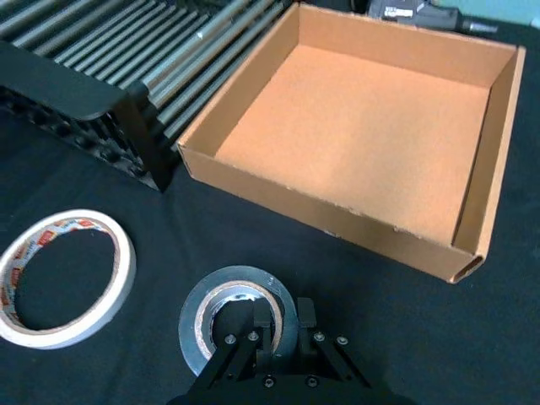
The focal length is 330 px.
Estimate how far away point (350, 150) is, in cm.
26.7
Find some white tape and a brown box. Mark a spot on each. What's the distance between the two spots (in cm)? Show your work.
White tape: at (63, 278), depth ≈ 22.4 cm
Brown box: at (321, 211), depth ≈ 21.0 cm
Offset in the image plane ≈ 17.8 cm
Depth offset = 22.4 − 21.0 = 1.4 cm
Straight-line distance = √(offset in the image plane² + depth offset²) = √(17.8² + 1.4²) = 17.9 cm
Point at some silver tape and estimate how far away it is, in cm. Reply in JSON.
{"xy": [220, 291], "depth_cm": 18.7}
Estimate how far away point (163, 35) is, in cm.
36.0
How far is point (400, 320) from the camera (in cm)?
19.6
